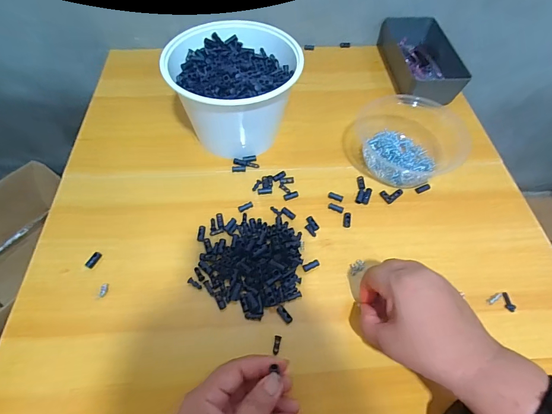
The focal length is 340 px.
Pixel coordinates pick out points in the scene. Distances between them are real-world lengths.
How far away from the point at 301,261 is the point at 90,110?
39.3cm

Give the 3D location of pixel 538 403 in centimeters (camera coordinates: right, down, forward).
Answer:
(16.7, 12.5, 21.4)

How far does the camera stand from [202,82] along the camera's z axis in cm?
42.3

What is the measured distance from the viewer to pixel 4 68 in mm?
633

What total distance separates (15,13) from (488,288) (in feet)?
2.55

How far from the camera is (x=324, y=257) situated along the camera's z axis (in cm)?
38.1

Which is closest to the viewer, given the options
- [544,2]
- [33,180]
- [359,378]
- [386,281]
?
[386,281]

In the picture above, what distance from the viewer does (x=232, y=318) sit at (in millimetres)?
343

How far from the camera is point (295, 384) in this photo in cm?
30.6

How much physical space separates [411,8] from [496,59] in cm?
19.9

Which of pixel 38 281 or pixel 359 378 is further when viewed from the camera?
pixel 38 281

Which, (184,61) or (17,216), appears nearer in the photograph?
(184,61)

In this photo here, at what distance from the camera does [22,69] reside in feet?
2.07

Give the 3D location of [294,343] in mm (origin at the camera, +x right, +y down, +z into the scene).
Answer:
(18, 133, 329)

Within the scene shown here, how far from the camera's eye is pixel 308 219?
40.5 centimetres

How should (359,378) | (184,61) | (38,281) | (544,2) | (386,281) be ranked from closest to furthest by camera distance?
(386,281)
(359,378)
(38,281)
(184,61)
(544,2)

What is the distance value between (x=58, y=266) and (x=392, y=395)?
0.36 m

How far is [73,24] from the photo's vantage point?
570 millimetres

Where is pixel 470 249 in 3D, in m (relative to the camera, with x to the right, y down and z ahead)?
(0.226, 0.049, 0.392)

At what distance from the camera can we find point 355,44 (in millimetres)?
620

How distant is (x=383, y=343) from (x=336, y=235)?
0.469ft

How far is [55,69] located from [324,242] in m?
0.59

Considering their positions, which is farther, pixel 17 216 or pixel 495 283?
pixel 17 216
